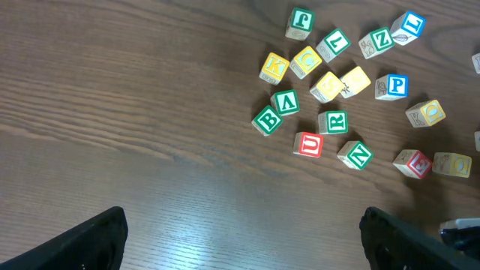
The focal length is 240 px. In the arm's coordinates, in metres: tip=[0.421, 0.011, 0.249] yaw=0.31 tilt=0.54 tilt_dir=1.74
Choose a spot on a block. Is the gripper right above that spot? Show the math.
Block: at (412, 162)
Going straight down, the gripper lands at: (226, 173)
Offset right in the picture ≈ 0.258 m
Offset up in the picture ≈ 0.017 m
Picture right, in the arm's axes = (cos(yaw), sin(yaw)) = (cos(0.31), sin(0.31)) = (0.952, 0.305)
Picture up, in the arm's axes = (-sin(yaw), cos(yaw)) = (-0.305, 0.952)
Move = offset right * picture right + offset up * picture up = 0.258 * (0.952, 0.305) + 0.017 * (-0.305, 0.952) = (0.240, 0.095) m
Target = tip + move = (0.421, 0.011) + (0.240, 0.095) = (0.661, 0.106) m
Length of the move = sqrt(0.240^2 + 0.095^2) = 0.258 m
Lined up (within 0.02 m)? 0.258 >= 0.02, so no
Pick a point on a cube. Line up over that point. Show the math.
Cube: at (409, 25)
Going straight down, the gripper lands at: (226, 173)
Offset right in the picture ≈ 0.258 m
Offset up in the picture ≈ 0.213 m
Picture right, in the arm's axes = (cos(yaw), sin(yaw)) = (cos(0.31), sin(0.31)) = (0.952, 0.305)
Picture up, in the arm's axes = (-sin(yaw), cos(yaw)) = (-0.305, 0.952)
Move = offset right * picture right + offset up * picture up = 0.258 * (0.952, 0.305) + 0.213 * (-0.305, 0.952) = (0.181, 0.281) m
Target = tip + move = (0.421, 0.011) + (0.181, 0.281) = (0.602, 0.292) m
Length of the move = sqrt(0.181^2 + 0.281^2) = 0.334 m
Lined up to begin with (within 0.02 m)? 0.334 >= 0.02, so no
